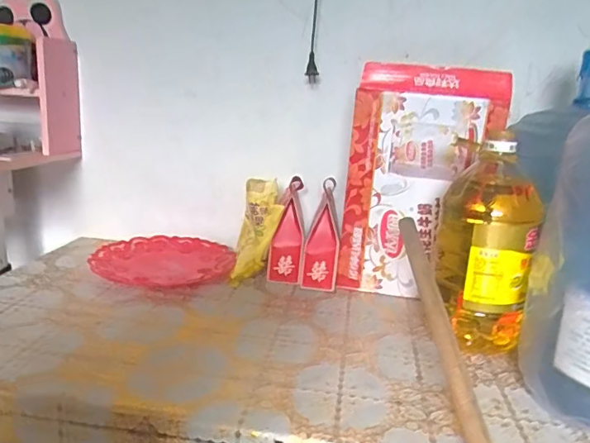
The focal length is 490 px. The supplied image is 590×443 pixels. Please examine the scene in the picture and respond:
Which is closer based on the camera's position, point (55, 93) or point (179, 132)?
point (55, 93)

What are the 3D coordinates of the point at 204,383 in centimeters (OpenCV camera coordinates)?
(-12.4, 22.2, 67.4)

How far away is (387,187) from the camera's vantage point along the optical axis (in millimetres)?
967

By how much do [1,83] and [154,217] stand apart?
1.570 ft

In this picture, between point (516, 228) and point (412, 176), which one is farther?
point (412, 176)

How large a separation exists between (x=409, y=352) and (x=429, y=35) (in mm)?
675

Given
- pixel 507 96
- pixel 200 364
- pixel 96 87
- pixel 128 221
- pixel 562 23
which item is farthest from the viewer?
pixel 128 221

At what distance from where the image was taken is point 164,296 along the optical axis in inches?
37.33

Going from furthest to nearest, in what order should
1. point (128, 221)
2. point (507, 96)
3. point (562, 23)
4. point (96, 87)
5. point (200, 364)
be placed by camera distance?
point (128, 221)
point (96, 87)
point (562, 23)
point (507, 96)
point (200, 364)

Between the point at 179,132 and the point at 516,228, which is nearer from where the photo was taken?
the point at 516,228

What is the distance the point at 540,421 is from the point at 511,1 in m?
0.803

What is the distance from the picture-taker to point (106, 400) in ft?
2.078

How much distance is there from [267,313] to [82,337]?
12.43 inches

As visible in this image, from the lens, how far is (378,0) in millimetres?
1043

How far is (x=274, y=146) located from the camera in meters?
1.242

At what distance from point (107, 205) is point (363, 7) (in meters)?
0.826

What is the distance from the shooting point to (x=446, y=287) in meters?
0.823

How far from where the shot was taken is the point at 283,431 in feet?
1.935

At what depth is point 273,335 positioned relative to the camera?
83.1 cm

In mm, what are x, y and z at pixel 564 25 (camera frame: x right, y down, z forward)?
(543, -395, 993)

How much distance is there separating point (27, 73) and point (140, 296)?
0.565 metres

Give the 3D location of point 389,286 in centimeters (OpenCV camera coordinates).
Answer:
(19.7, 13.5, 102.9)

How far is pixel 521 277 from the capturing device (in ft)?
2.523
